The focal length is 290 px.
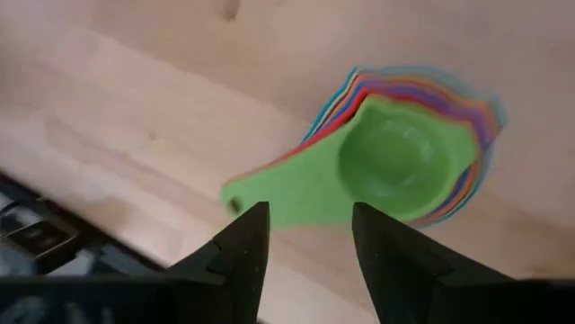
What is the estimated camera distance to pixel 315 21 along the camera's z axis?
0.645 ft

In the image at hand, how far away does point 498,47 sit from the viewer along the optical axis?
0.557 feet

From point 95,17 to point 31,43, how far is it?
0.272 feet

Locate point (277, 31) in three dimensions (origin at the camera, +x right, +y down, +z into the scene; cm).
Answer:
(-0.8, -9.1, 20.6)

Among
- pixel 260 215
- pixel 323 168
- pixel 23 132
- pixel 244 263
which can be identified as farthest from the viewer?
pixel 23 132

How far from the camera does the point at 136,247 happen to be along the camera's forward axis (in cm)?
29.1

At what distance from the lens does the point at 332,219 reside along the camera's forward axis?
0.147 metres

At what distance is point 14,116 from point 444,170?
15.59 inches

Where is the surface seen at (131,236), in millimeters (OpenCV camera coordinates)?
(-156, 75, 289)

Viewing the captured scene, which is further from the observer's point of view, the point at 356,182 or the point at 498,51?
the point at 498,51

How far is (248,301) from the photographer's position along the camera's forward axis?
0.224 feet

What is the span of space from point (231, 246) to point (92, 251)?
31.0cm

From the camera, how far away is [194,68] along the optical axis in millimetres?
230

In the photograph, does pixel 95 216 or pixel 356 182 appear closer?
pixel 356 182

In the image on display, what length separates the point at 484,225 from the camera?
19.3cm

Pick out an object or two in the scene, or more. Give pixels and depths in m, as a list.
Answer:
- measuring cups (404,153): 0.141 m

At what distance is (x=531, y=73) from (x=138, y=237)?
33.6cm

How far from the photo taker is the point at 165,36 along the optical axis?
0.759 feet
